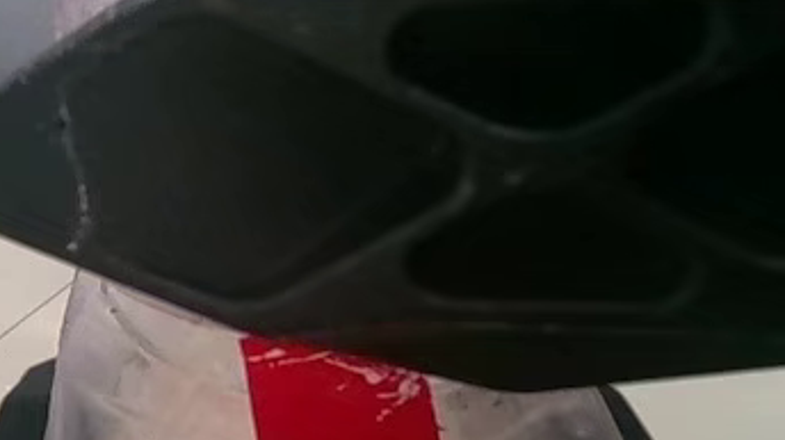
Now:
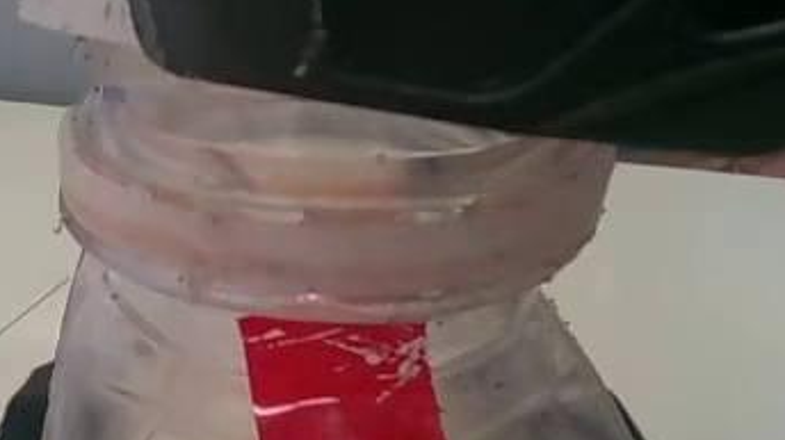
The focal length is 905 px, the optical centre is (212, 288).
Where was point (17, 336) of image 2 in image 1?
[31, 329]
